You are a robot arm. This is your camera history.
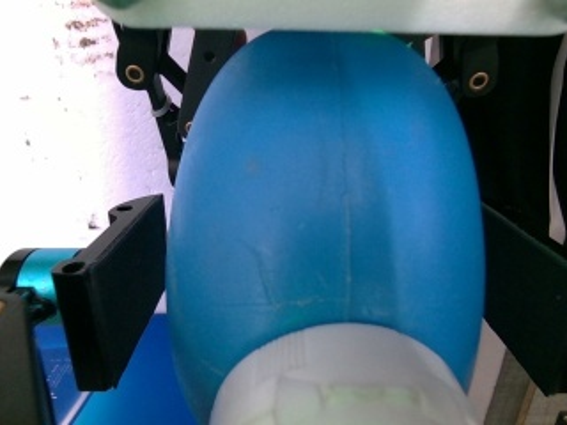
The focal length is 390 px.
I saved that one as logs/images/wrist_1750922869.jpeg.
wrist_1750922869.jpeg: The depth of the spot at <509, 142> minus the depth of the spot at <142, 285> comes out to 10.8 in.
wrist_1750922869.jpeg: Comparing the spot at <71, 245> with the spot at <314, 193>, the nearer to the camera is the spot at <314, 193>.
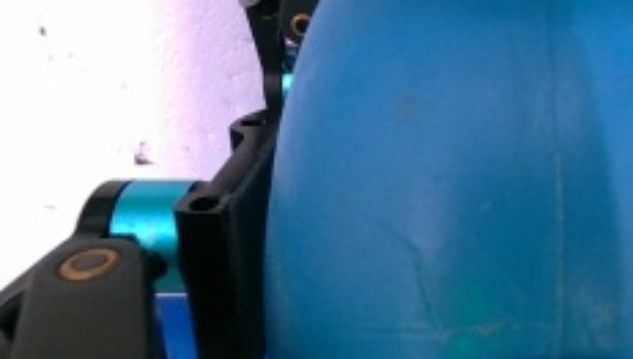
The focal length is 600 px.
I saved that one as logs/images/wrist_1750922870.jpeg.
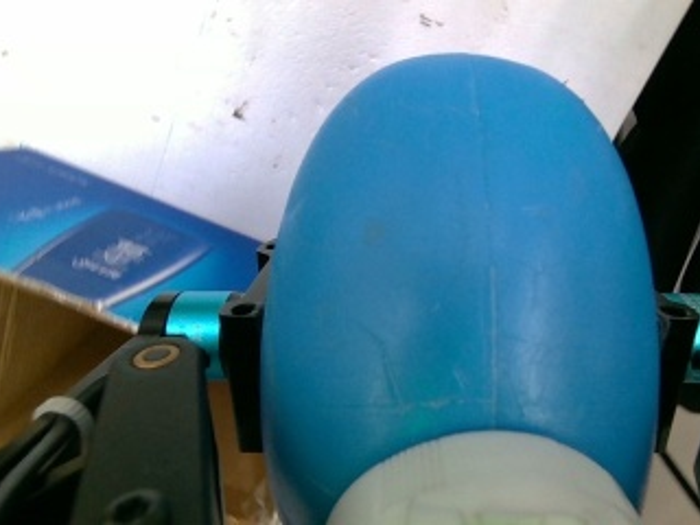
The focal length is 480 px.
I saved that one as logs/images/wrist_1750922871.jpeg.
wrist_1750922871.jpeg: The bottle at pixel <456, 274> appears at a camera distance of 2.5 in.
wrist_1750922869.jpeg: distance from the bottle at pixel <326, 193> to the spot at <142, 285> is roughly 2.2 in
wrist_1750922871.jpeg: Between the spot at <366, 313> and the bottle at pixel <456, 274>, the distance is 0.5 in.
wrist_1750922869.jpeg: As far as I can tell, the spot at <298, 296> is 2.4 in from the camera.
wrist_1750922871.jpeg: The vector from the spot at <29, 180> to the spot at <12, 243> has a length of 3.6 in.
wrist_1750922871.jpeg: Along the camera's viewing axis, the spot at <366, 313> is 2.6 in out.
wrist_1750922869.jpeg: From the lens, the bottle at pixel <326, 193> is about 2.4 in away.
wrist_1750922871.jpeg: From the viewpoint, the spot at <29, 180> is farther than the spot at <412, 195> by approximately 9.4 in.
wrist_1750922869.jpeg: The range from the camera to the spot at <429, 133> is 2.6 in.
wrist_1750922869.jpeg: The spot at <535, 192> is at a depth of 14.8 in.
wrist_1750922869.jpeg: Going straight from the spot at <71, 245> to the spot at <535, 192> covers 16.7 in.
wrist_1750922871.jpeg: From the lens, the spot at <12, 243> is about 9.3 in away.
